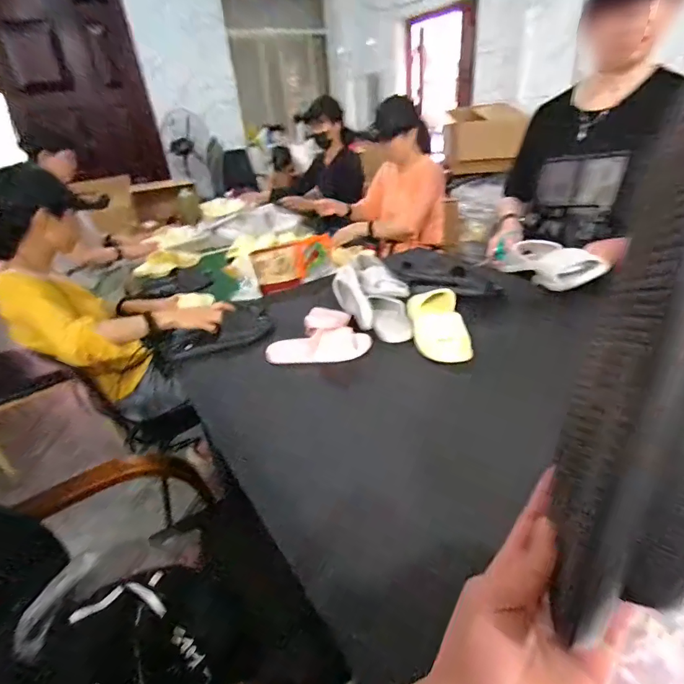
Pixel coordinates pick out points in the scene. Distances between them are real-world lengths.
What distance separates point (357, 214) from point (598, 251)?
104.0cm

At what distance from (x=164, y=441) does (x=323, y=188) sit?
1.96 metres

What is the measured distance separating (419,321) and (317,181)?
1.96 meters

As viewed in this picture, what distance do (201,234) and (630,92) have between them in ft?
6.78

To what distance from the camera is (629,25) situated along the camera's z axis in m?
0.86

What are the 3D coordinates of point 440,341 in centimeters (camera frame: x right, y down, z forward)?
(22.8, -0.1, 94.1)

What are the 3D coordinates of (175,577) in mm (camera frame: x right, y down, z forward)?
(-307, 434, 750)

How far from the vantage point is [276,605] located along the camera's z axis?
0.74m

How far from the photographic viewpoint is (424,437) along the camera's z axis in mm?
978

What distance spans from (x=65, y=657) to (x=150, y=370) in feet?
2.60

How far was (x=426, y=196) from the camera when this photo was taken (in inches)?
64.40

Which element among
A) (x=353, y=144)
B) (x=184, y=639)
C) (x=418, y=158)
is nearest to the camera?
(x=184, y=639)

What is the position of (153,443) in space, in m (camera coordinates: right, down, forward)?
(-0.624, 0.336, 1.354)

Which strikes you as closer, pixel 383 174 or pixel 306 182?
pixel 383 174

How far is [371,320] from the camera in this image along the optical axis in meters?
1.03

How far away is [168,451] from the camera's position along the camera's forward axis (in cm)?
138.5

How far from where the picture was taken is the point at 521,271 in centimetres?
102.9

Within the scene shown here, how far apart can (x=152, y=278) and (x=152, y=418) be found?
0.71 meters

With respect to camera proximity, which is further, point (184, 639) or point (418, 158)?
point (418, 158)

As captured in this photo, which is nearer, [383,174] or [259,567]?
[259,567]

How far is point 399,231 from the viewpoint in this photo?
1.62m

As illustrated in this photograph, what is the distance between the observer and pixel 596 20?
937 millimetres

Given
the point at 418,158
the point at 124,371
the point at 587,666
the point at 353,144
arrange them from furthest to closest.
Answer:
1. the point at 353,144
2. the point at 418,158
3. the point at 124,371
4. the point at 587,666
